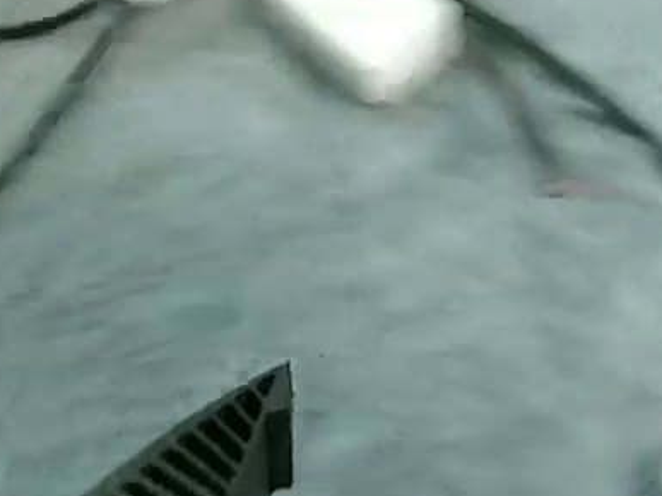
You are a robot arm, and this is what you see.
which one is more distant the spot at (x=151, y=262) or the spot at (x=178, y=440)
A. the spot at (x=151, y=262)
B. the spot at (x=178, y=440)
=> A
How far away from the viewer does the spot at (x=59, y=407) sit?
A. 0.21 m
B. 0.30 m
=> A
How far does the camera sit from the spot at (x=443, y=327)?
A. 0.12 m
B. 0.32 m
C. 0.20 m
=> C
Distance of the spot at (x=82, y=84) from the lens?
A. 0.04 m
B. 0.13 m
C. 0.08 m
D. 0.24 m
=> D
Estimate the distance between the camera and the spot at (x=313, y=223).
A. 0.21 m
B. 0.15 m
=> A
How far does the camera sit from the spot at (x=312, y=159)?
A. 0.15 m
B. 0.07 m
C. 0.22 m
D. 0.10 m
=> C
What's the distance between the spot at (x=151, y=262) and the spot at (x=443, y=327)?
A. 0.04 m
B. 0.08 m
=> B
